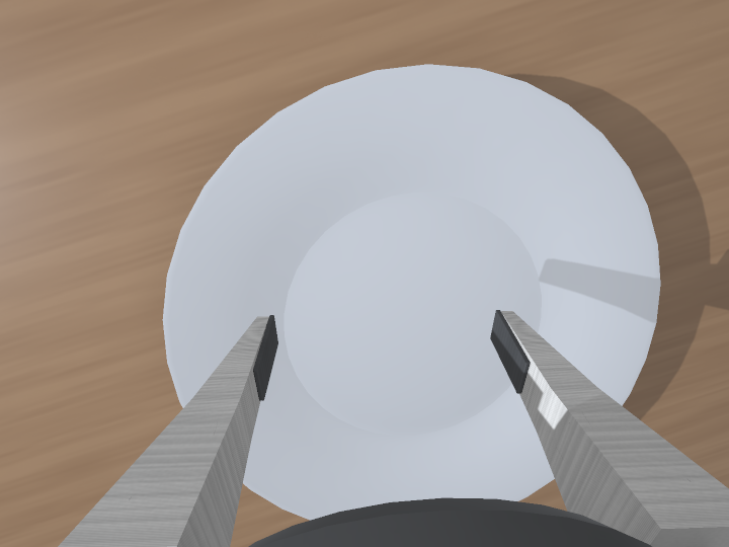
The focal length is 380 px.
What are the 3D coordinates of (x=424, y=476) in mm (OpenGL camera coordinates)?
(36, -123, -231)

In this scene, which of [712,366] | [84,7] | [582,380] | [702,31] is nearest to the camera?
[582,380]

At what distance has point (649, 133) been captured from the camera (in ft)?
0.650

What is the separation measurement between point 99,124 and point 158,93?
0.030m

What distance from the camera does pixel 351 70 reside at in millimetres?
176

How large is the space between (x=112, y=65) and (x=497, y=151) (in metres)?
0.176

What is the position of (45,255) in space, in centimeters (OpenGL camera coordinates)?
(-15.5, 0.9, -18.5)

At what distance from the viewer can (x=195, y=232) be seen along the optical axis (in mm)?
167

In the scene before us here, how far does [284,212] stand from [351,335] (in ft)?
0.249

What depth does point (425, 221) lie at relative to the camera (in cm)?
19.5

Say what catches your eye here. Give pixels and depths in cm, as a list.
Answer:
- plate (411, 282): 20.4 cm

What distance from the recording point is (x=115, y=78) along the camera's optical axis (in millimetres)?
167

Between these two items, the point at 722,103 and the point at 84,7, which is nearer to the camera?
the point at 84,7

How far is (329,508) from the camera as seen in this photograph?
0.220m

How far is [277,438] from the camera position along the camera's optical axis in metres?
0.212

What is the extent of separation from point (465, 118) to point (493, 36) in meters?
0.044

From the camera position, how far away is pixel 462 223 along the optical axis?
19.7 cm

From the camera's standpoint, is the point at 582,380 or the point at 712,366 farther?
the point at 712,366
